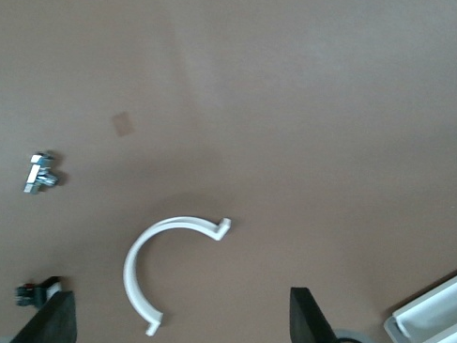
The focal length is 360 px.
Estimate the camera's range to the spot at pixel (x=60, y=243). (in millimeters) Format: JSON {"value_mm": 507}
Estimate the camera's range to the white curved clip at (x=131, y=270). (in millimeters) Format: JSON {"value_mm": 503}
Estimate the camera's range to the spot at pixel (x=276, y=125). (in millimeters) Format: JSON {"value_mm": 482}
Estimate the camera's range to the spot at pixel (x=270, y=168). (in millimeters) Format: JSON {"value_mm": 492}
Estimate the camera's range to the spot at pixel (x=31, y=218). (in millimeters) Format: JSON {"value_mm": 500}
